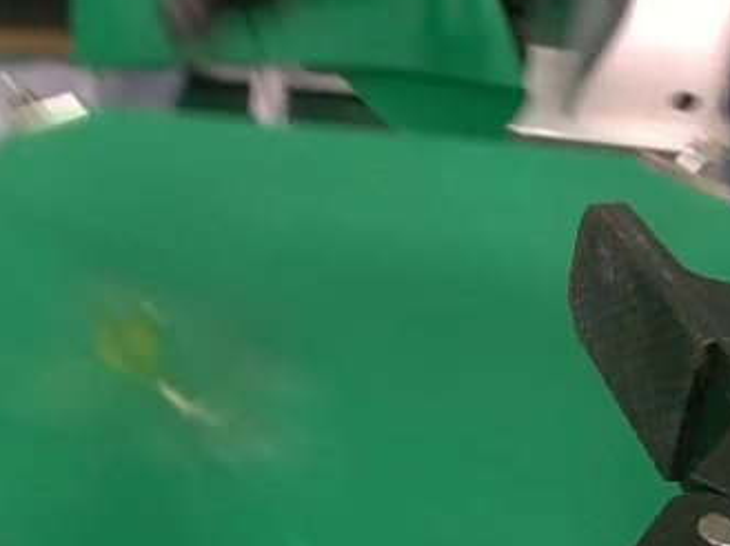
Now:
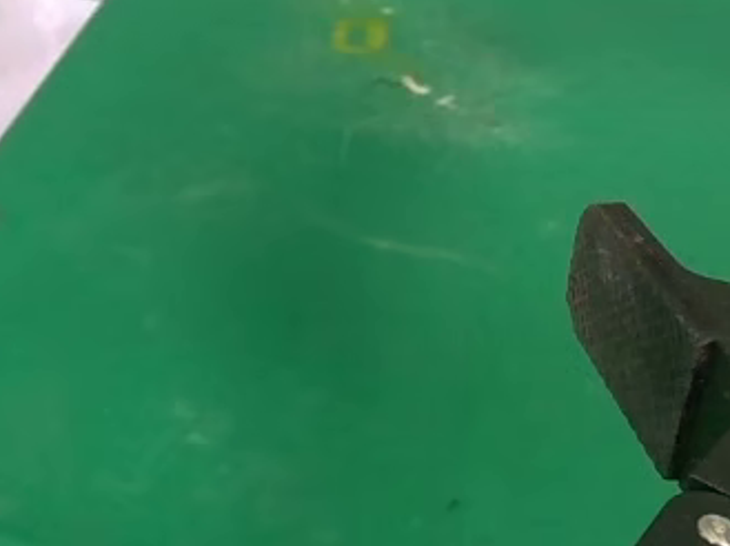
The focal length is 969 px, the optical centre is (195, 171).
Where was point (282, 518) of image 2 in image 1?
out of view
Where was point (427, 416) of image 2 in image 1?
out of view
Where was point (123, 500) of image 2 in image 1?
out of view
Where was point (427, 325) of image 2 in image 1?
out of view
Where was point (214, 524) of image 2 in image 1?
out of view
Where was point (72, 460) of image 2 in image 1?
out of view
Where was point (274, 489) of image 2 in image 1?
out of view
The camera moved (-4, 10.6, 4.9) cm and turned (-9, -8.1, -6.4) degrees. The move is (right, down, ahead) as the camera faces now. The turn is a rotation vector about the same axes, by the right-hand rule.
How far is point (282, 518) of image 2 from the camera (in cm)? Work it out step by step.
In image 1: out of view, so can't triangulate
Depth by eye ≈ 38.7 cm
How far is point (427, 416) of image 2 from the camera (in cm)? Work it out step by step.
In image 1: out of view, so can't triangulate
Depth by eye ≈ 42.1 cm
